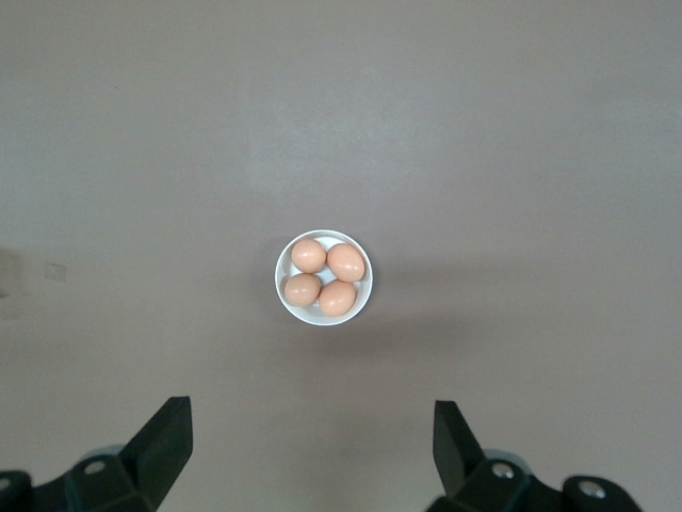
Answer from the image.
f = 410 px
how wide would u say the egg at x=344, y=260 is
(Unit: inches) 2.0in
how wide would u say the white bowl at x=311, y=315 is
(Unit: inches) 4.7in
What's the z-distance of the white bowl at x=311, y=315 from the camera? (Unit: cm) 51.8cm
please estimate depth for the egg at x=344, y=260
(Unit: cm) 50.0cm
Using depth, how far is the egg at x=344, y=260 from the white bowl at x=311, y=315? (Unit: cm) 8.2cm
